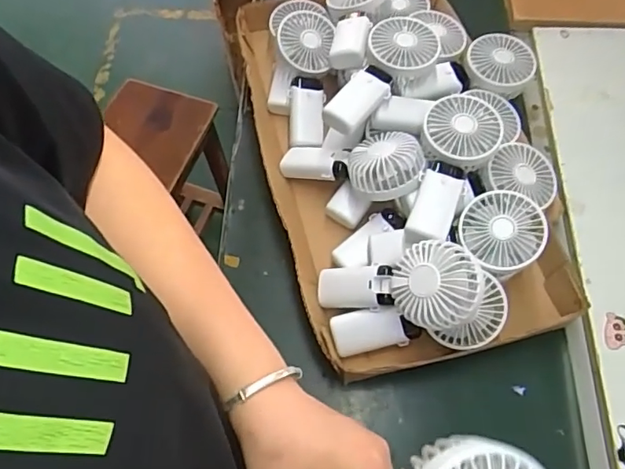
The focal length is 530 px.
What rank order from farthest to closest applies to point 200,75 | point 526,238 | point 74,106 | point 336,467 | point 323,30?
point 200,75
point 323,30
point 526,238
point 74,106
point 336,467

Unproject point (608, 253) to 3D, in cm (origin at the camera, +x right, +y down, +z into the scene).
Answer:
(34.3, 2.2, 61.7)

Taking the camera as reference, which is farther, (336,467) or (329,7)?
(329,7)

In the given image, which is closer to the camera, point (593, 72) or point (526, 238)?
point (526, 238)

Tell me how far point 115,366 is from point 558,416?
0.504 metres

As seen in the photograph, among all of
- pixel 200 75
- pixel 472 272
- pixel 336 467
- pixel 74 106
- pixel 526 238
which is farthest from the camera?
pixel 200 75

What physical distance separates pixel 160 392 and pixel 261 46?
0.683 m

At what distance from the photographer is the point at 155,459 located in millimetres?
225

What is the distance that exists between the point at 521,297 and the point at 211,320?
393 mm

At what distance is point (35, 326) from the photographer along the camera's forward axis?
0.603ft

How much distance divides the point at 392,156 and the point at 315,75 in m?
0.185

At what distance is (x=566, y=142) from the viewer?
690mm

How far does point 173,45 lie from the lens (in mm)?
1785

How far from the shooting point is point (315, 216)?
670 mm

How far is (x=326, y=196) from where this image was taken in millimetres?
665

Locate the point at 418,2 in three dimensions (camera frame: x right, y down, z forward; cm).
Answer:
(15.4, -33.7, 77.6)

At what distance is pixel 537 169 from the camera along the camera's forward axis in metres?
0.624

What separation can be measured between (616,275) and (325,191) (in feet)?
1.150

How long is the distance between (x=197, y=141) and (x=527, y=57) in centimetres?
58.8

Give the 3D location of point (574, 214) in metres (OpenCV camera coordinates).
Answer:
(0.316, -0.024, 0.644)

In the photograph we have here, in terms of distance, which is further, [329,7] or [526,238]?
[329,7]

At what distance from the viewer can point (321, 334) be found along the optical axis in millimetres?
567

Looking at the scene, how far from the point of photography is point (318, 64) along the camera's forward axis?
70.5 centimetres
